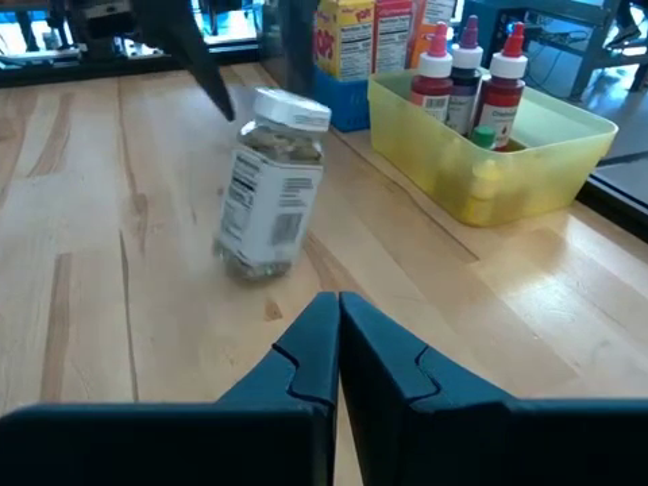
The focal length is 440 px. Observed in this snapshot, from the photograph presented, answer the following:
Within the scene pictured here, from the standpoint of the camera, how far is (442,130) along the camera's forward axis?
0.330 metres

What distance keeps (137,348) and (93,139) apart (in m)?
0.301

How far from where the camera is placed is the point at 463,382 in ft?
0.214

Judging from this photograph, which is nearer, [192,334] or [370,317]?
[370,317]

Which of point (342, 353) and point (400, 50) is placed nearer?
point (342, 353)

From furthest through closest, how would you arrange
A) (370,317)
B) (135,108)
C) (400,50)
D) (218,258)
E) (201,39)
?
(135,108) > (400,50) > (218,258) > (201,39) > (370,317)

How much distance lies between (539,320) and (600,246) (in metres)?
0.105

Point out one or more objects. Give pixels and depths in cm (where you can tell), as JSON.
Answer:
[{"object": "yellow tray", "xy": [536, 173], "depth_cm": 32.1}, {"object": "small clear jar", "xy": [269, 191]}]

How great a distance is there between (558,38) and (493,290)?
3391 mm

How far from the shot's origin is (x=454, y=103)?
39.7 cm

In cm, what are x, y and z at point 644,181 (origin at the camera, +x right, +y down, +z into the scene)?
(146.2, -28.1, 205.8)

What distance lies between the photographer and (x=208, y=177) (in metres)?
0.390

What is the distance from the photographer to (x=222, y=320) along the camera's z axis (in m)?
0.257

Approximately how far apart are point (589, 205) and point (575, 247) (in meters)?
0.066

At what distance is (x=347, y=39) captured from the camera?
42.0 centimetres

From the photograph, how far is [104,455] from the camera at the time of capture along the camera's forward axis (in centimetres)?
3.4

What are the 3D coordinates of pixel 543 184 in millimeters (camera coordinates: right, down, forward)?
(162, -43, 331)

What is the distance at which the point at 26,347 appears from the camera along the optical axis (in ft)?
0.772
